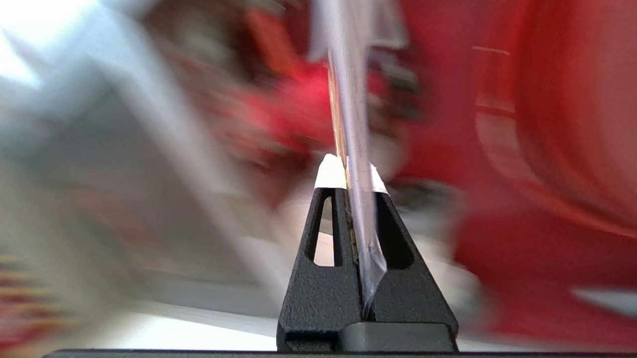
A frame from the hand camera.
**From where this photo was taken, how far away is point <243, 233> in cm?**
50.7 cm

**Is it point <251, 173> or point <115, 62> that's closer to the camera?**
Point <115, 62>

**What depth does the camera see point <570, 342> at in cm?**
45.4 cm

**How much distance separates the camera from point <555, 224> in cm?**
46.5 cm

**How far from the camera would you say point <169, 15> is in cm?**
41.2 cm

